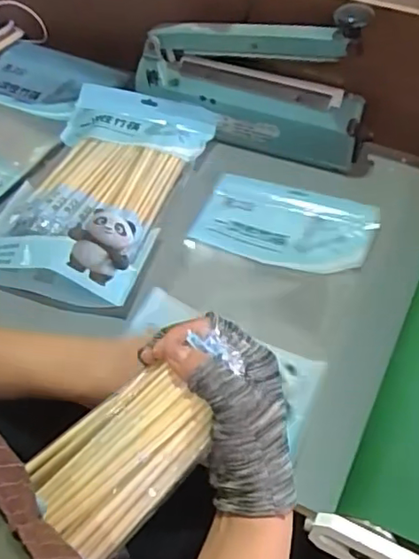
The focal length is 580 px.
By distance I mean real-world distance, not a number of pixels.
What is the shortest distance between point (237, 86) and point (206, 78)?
42mm

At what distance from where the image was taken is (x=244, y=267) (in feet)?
2.12

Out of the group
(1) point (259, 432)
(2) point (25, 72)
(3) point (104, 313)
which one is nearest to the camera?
(1) point (259, 432)

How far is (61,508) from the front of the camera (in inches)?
14.50

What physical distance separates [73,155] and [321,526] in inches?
20.81

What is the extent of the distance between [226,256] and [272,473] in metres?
0.34

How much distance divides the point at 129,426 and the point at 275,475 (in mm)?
97

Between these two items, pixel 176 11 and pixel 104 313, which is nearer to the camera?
pixel 104 313

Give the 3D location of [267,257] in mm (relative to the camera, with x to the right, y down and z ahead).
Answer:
(65, -25, 656)

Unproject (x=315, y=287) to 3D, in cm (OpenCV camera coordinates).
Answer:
(11.3, 0.9, 61.3)

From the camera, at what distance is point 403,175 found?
70.5cm

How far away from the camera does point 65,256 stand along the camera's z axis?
0.59 m

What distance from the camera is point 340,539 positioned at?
1.274ft

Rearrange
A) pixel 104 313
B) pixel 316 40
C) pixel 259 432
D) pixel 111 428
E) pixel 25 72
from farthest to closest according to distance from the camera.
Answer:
pixel 25 72
pixel 316 40
pixel 104 313
pixel 111 428
pixel 259 432

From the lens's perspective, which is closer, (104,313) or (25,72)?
(104,313)

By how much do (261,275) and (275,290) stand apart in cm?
2.8

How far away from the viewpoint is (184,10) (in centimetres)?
74.9

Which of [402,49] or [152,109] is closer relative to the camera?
[402,49]

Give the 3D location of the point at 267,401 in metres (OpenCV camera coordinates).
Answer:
(0.035, 0.075, 0.352)

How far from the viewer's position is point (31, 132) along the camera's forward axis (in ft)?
2.59

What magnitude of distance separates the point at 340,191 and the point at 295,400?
11.53 inches

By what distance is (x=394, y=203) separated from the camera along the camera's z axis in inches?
26.22

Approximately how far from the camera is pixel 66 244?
60.2 cm
